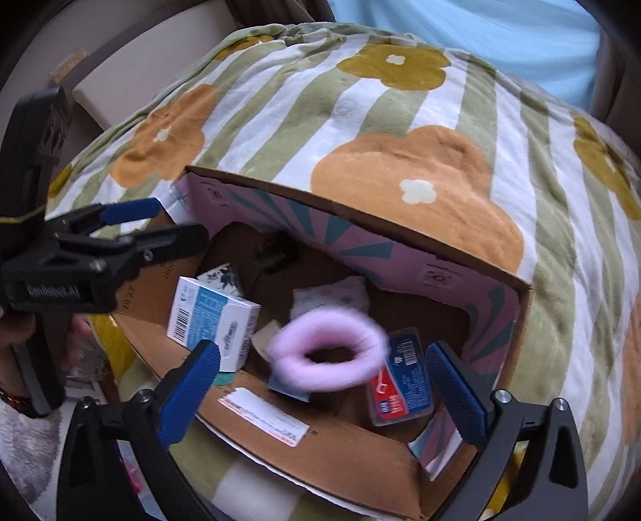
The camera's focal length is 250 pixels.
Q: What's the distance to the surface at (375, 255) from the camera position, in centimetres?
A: Approximately 17.3 cm
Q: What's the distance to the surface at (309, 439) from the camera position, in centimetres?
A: Approximately 14.2 cm
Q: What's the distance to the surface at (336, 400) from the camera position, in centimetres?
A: Approximately 19.4 cm
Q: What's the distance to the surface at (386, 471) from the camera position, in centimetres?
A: Approximately 12.0 cm
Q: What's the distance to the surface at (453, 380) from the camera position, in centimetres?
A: Approximately 7.9 cm
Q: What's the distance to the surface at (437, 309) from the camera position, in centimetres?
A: Approximately 20.1 cm
